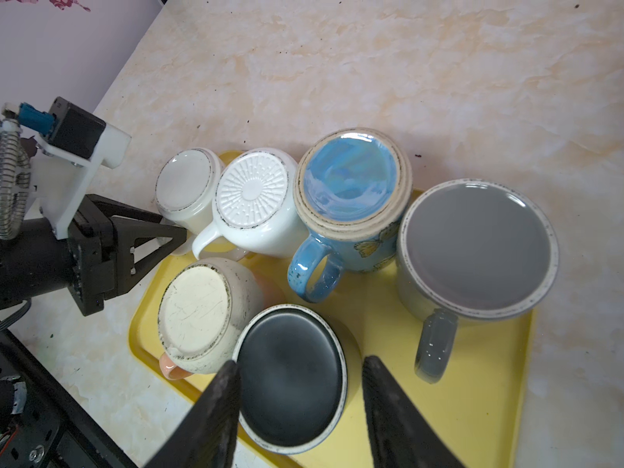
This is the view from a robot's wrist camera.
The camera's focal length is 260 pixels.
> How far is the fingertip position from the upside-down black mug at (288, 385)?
roughly 8.7 cm
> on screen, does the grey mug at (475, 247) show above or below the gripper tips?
above
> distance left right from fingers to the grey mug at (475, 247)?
9.8 cm to the right
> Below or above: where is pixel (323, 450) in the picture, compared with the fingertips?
below
